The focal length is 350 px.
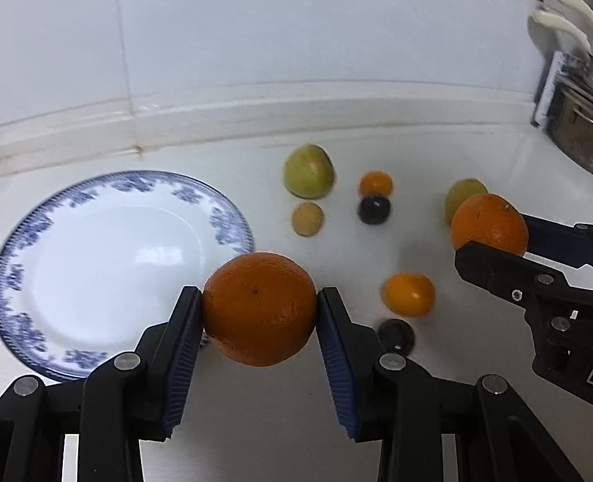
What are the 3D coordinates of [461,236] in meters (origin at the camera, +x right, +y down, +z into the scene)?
(0.081, -0.001, 0.158)

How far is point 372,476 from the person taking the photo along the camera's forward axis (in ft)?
0.54

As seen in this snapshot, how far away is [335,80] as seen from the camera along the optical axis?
40.9cm

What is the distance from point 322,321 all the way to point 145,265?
0.618 ft

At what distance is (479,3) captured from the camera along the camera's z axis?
37.8 centimetres

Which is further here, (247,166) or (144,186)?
(247,166)

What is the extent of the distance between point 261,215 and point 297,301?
0.21 metres

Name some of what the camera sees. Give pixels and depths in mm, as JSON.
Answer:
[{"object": "large orange", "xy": [259, 308], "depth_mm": 104}, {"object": "blue-rimmed plate", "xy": [232, 227], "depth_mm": 278}, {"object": "desk", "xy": [252, 436], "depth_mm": 177}]

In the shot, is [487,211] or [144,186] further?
[144,186]

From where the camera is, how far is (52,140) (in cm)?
31.8

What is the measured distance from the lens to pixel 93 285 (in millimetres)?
231

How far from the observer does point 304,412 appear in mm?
191

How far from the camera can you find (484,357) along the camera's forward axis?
0.22 meters

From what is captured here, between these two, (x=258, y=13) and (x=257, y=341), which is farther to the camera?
(x=258, y=13)

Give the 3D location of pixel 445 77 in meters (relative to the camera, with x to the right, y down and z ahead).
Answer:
(0.232, -0.238, 0.457)

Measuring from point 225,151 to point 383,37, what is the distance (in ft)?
0.82

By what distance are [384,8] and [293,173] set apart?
255 millimetres

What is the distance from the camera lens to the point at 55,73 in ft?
0.92
